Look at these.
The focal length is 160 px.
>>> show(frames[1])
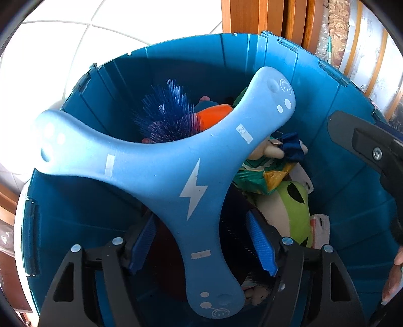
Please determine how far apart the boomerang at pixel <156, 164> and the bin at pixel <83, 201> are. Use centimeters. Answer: ~11.4 centimetres.
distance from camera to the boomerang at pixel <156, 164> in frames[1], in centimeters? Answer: ~9.2 centimetres.
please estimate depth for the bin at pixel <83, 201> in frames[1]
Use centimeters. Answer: ~13.0 centimetres.
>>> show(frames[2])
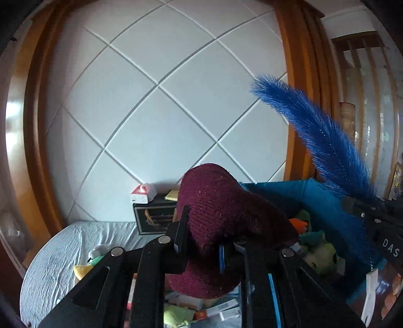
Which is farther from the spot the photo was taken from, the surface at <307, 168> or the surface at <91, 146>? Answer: The surface at <307, 168>.
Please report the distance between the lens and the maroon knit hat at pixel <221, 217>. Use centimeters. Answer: ~8.6 centimetres.
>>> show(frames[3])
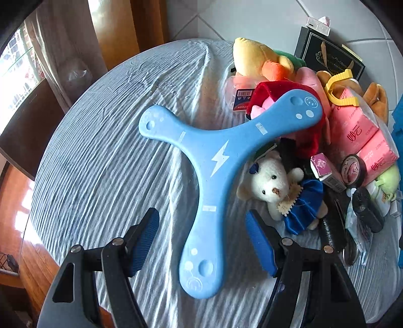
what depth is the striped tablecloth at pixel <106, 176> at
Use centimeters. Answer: ~18.8 centimetres.
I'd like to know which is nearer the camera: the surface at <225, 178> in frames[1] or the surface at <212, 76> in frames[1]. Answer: The surface at <225, 178> in frames[1].
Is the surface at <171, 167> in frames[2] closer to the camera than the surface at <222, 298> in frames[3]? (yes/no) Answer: No.
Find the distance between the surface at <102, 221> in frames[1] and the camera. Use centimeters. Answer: ~15.2 centimetres.
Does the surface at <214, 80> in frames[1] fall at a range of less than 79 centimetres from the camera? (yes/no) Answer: Yes.
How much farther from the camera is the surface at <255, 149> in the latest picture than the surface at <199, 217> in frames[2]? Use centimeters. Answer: 5.4 centimetres.
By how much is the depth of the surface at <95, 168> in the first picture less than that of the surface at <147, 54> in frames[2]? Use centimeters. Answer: 50.1 centimetres.
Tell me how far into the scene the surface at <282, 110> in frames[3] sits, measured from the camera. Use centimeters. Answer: ~14.3 centimetres.
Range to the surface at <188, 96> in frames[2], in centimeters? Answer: ~69.6 centimetres.
